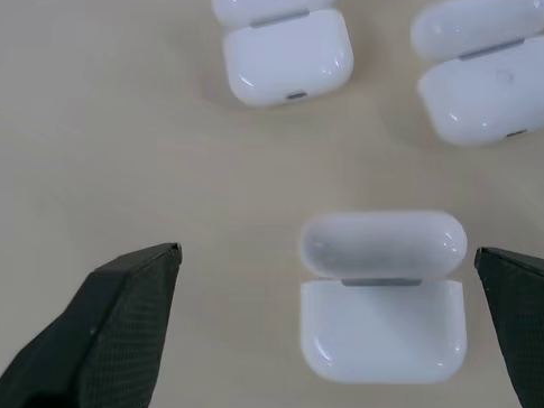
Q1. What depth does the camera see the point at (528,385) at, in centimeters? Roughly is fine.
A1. 7

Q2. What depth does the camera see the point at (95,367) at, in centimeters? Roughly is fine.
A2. 6

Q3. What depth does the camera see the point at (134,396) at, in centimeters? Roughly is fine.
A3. 7

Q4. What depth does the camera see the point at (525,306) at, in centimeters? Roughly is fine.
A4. 8

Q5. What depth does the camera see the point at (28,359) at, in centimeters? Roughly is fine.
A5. 6

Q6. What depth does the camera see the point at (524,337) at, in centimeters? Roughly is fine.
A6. 8

